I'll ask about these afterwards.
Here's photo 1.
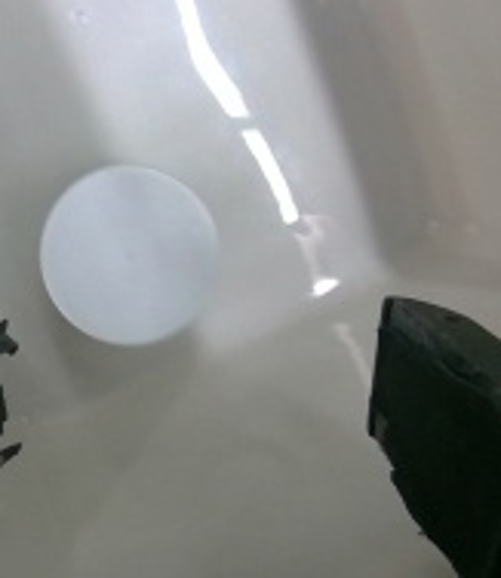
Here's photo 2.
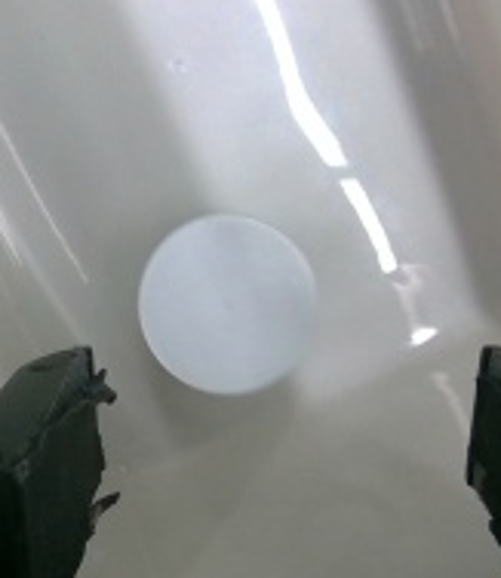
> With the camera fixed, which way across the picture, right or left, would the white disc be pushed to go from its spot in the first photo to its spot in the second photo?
Right
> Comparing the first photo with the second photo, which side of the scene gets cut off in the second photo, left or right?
Right
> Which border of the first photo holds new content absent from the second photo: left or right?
Right
